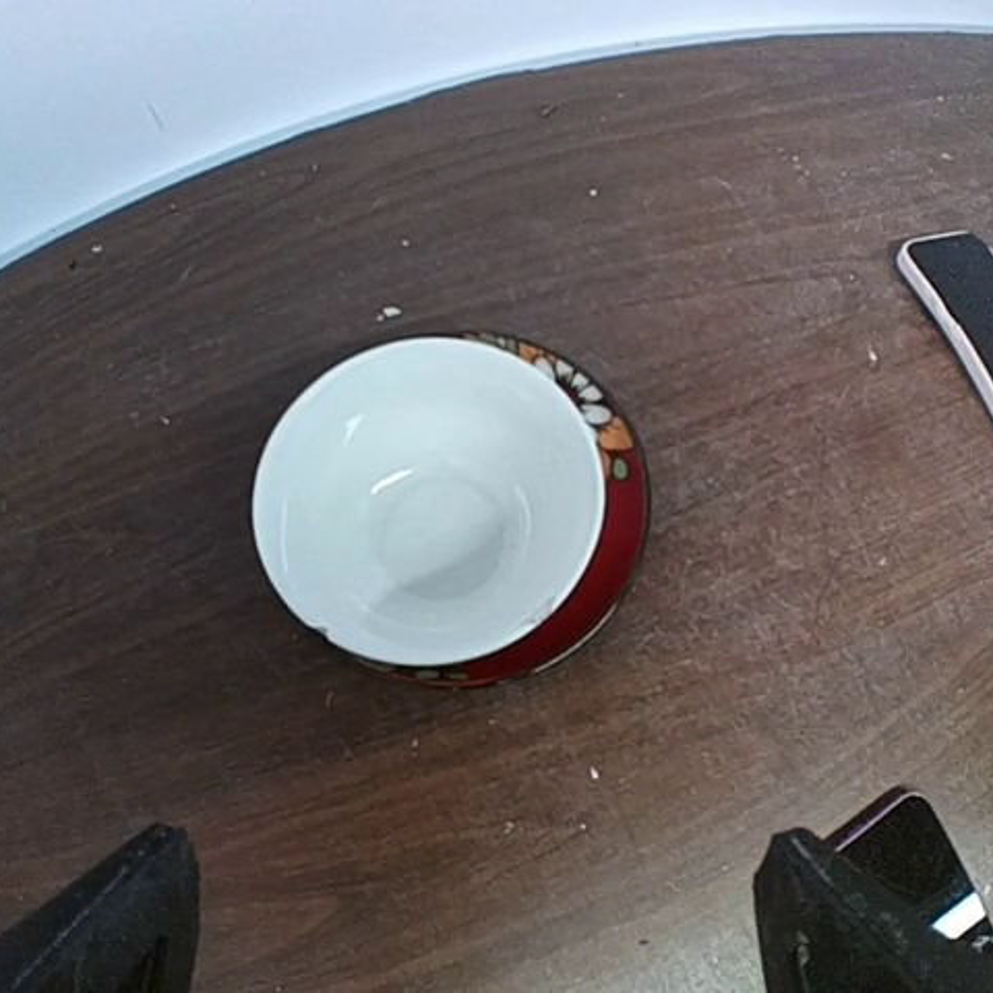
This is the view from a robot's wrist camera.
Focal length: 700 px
Where in 3D space is the dark phone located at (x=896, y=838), relative to the camera? Use the camera axes x right, y up, z forward and give the answer in inches.
Answer:
6.9, -5.2, 9.1
